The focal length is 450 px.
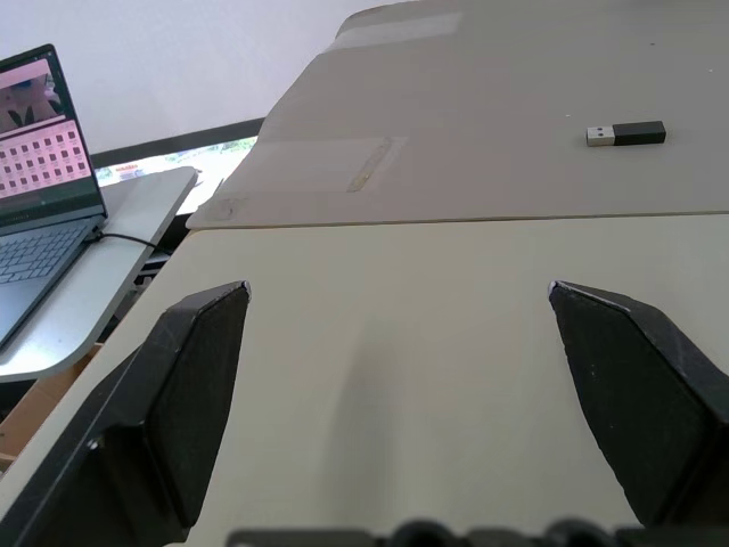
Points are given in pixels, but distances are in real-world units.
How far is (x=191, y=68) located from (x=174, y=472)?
2.812ft

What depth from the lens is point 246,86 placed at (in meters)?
0.783

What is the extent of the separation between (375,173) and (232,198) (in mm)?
97

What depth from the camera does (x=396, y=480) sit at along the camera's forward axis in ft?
0.439

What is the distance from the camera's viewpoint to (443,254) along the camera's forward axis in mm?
205

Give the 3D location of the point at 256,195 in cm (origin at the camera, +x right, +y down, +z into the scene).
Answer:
(-6.9, -5.2, 29.5)

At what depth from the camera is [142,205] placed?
70.2 centimetres

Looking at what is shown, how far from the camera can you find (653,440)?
69mm

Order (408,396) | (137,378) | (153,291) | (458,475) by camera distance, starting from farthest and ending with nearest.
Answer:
(153,291) → (408,396) → (458,475) → (137,378)

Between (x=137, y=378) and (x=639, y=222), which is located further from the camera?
(x=639, y=222)

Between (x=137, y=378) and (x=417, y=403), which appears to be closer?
(x=137, y=378)

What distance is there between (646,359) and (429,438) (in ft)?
0.272

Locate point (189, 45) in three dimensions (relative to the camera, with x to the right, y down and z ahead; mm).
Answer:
(-293, -389, 759)

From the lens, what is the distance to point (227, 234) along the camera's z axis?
0.882ft

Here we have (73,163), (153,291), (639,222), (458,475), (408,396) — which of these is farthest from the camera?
(73,163)

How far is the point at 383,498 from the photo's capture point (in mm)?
131

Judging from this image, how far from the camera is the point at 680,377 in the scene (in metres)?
0.064

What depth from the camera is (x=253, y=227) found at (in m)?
0.267

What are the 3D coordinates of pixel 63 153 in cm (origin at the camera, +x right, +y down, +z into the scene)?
(-44.0, -17.8, 65.8)

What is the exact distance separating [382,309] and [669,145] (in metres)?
0.171

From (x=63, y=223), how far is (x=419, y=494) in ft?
2.541

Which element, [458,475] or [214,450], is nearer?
[214,450]
